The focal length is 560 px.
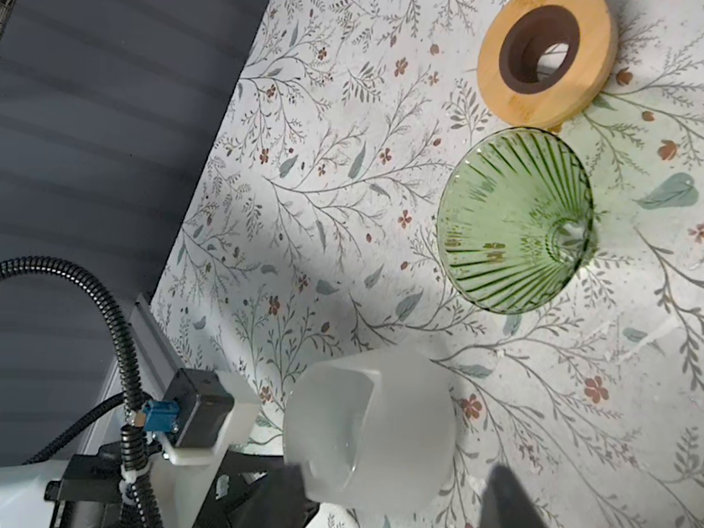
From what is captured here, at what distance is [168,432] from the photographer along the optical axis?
33.7 centimetres

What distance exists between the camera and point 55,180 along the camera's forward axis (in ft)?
2.251

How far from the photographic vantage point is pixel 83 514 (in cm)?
47.2

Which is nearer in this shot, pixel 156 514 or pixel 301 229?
pixel 156 514

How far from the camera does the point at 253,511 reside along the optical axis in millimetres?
89

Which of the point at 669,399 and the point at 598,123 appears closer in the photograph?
the point at 669,399

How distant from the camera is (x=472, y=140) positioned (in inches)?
16.76

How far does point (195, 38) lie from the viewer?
2.299 ft

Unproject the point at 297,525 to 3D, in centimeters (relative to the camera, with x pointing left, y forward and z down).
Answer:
(0.7, 8.7, 3.4)

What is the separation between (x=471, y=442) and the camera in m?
0.391

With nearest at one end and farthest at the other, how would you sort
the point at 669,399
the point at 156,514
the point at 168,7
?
the point at 669,399, the point at 156,514, the point at 168,7

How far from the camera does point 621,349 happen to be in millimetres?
324

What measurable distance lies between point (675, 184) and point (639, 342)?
8.7 centimetres

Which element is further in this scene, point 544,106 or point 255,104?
point 255,104

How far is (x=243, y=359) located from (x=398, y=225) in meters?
0.230

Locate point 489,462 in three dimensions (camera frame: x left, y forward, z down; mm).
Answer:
(-89, 378, 116)

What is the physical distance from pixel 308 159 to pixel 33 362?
17.93 inches

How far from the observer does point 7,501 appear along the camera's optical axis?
0.464 m

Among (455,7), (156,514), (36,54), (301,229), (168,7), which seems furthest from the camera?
(168,7)

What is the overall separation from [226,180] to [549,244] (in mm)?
441

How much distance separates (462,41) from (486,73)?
0.229ft

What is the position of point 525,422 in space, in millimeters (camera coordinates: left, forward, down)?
(-109, 363, 90)

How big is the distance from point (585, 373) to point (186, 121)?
1.929ft
